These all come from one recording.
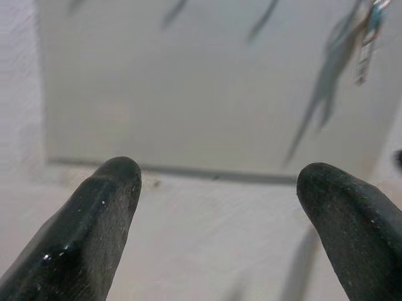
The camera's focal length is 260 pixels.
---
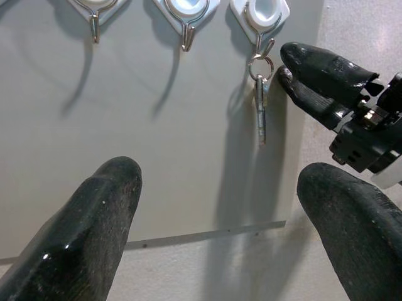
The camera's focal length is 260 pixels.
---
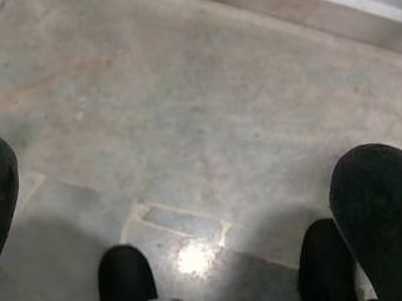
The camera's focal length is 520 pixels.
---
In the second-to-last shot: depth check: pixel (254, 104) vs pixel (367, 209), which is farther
Pixel (254, 104), by depth.

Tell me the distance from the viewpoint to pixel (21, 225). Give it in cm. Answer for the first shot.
Depth: 24.1 cm.

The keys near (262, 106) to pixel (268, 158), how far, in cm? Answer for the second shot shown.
Straight line: 5.2 cm.

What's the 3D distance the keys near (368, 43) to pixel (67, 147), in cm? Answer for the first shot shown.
I'd say 26.4 cm.

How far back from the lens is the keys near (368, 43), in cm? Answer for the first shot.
20.6 cm or so.

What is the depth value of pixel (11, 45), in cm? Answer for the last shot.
Pixel (11, 45) sits about 66.2 cm away.

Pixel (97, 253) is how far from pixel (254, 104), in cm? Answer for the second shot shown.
19.2 cm

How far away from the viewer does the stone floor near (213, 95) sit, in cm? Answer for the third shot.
Roughly 70.2 cm.

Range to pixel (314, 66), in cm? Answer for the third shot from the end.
20.9 cm, roughly.

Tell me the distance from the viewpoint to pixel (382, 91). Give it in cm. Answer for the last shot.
Approximately 74.8 cm.

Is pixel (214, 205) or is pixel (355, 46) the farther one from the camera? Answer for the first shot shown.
Pixel (214, 205) is further away.

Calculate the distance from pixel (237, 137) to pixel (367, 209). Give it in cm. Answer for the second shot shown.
approx 17.0 cm

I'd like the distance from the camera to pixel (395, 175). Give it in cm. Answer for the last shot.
Approximately 9.0 cm.

